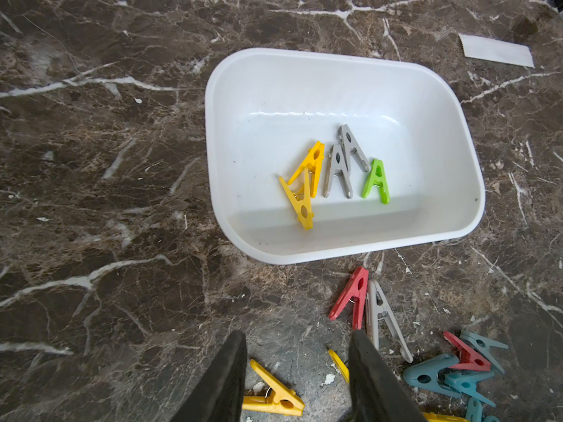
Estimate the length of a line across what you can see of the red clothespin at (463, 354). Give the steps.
True size ≈ 2.8 cm
Edges: (454, 368), (470, 346)
Apparent size = √((470 - 454)² + (368 - 346)²) = 27 px
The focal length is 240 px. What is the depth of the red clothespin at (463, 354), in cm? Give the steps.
Depth = focal length × true size / apparent size = 240 × 2.8 / 27 = 24.9 cm
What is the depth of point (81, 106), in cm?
20.9
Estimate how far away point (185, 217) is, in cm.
21.1
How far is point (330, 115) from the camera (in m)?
0.268
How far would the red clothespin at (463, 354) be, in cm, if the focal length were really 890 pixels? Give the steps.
Depth = focal length × true size / apparent size = 890 × 2.8 / 27 = 92.3 cm
